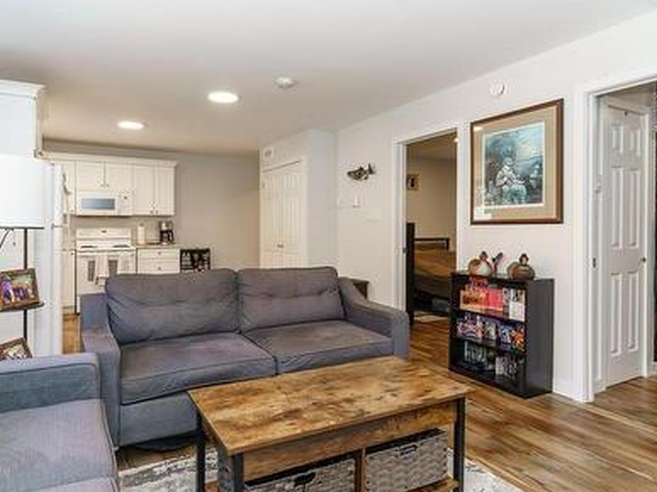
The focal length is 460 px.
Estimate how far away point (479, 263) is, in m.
3.38
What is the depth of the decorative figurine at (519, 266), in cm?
311.7
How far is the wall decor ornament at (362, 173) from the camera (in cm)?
493.0
